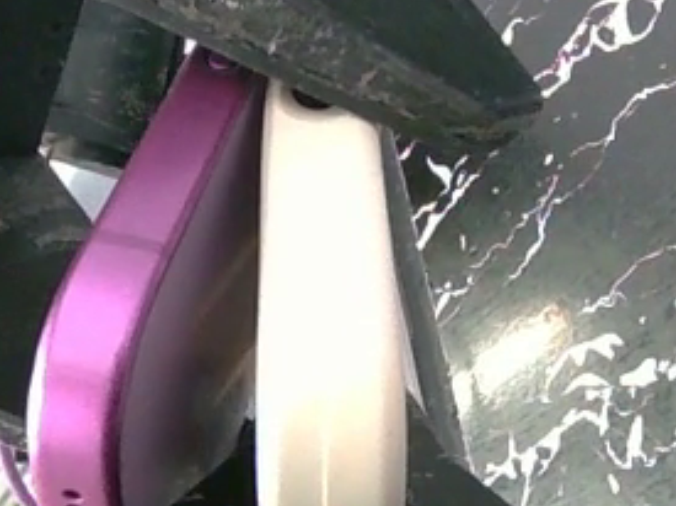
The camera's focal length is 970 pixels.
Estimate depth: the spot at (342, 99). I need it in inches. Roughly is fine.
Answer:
4
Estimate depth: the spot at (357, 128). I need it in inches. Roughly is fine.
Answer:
4
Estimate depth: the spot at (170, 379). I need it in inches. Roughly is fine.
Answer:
4
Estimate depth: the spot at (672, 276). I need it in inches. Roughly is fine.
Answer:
12
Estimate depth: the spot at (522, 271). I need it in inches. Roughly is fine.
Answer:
14
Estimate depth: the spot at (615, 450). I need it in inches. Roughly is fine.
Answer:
12
